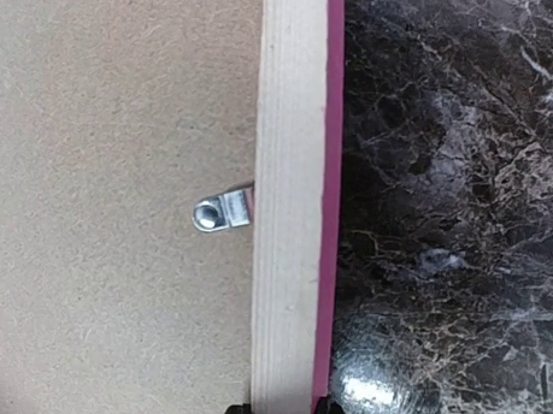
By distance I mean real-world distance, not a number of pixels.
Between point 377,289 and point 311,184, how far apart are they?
68mm

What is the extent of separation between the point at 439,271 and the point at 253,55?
3.81 inches

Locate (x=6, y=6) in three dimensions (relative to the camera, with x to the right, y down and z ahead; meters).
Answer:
(-0.141, -0.105, 0.167)

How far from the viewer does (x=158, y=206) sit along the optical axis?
145 mm

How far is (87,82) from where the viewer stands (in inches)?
6.00

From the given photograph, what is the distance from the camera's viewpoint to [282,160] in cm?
9.0

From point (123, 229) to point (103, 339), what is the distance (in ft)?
0.164

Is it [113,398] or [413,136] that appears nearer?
[413,136]

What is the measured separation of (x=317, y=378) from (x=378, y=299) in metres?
0.059

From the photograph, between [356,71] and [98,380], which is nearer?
[356,71]

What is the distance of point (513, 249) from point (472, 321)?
0.029m

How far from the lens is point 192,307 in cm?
14.4

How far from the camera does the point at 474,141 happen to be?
0.416ft

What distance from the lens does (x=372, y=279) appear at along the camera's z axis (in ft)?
0.458

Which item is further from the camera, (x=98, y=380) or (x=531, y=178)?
(x=98, y=380)

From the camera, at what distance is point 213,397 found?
144 mm

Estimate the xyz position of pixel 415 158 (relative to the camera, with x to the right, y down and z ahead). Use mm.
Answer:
(46, -16, 132)

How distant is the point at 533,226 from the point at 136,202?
0.143 m

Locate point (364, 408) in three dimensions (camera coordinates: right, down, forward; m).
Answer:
(0.034, 0.078, 0.144)

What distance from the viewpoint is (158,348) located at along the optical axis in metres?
0.149

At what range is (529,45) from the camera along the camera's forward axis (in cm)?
11.8
